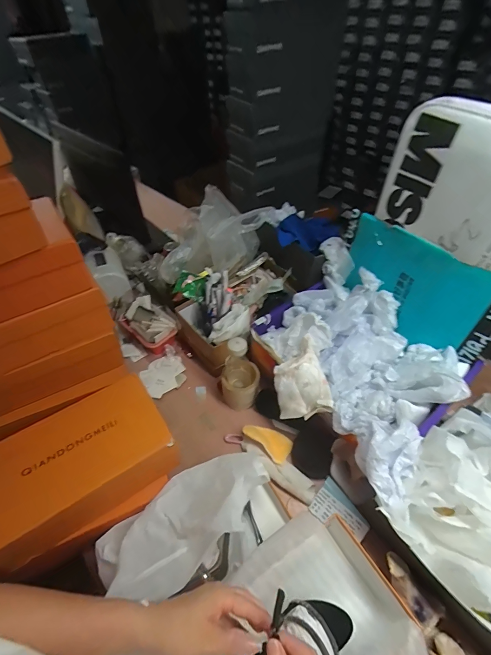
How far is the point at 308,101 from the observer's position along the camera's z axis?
3.303 ft

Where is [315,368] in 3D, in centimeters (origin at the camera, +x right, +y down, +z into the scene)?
(13.7, 8.0, 64.7)

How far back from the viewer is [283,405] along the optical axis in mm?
650

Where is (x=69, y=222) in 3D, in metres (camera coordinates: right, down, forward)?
(-0.526, -0.313, 0.976)

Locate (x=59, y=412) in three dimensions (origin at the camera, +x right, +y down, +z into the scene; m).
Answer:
(-0.326, 0.150, 0.574)

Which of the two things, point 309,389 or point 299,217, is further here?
point 299,217

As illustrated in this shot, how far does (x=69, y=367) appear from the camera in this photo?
58.8 centimetres

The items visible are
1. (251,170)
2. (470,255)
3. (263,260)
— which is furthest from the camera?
(251,170)

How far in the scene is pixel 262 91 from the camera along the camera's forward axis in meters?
0.963

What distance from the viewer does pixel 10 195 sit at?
385 millimetres

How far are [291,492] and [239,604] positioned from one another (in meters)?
0.267

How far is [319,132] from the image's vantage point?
1.095 m

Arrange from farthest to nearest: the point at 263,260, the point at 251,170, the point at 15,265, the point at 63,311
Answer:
the point at 251,170 → the point at 263,260 → the point at 63,311 → the point at 15,265

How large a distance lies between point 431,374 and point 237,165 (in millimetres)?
911

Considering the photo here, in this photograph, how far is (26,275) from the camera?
0.455 meters

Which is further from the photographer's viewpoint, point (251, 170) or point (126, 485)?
point (251, 170)

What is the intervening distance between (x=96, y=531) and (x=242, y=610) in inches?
11.64

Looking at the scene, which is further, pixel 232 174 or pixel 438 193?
pixel 232 174

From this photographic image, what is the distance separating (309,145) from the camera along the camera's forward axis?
43.36 inches

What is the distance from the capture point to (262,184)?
1.136 meters

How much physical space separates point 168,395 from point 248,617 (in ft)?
1.669

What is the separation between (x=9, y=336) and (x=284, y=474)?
1.761 ft

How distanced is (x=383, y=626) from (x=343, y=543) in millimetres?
112
